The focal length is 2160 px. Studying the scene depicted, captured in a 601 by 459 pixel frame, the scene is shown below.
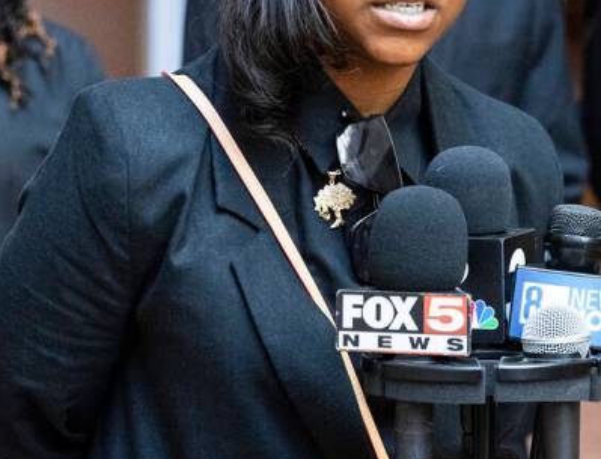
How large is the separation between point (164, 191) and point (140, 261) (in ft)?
0.28

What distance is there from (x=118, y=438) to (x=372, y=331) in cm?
62

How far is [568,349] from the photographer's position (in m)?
2.11

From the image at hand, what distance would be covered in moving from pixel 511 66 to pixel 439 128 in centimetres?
176

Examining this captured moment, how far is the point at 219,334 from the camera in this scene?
2456 millimetres

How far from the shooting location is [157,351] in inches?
99.3

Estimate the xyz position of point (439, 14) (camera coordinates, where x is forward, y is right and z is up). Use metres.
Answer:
(2.42, 0.16, 0.24)

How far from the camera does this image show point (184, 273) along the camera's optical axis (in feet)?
8.06

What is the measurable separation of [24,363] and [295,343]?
35 cm

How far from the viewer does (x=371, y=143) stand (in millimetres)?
2481

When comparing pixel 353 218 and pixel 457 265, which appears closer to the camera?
pixel 457 265

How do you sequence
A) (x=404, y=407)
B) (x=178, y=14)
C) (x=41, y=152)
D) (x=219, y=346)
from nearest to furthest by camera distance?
1. (x=404, y=407)
2. (x=219, y=346)
3. (x=41, y=152)
4. (x=178, y=14)

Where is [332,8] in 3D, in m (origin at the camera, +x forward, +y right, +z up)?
(2.43, 0.04, 0.25)

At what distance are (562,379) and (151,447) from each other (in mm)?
630

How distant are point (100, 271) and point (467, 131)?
20.0 inches

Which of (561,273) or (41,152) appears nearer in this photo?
(561,273)

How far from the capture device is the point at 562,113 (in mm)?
4450

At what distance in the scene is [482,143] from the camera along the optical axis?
2681 mm

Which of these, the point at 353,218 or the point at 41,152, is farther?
the point at 41,152

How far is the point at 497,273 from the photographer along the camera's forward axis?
2184 millimetres

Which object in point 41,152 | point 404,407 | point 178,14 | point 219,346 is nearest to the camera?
point 404,407

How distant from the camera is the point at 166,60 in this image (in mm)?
6982

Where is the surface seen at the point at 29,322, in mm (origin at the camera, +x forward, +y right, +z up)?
(2556, -318, -109)
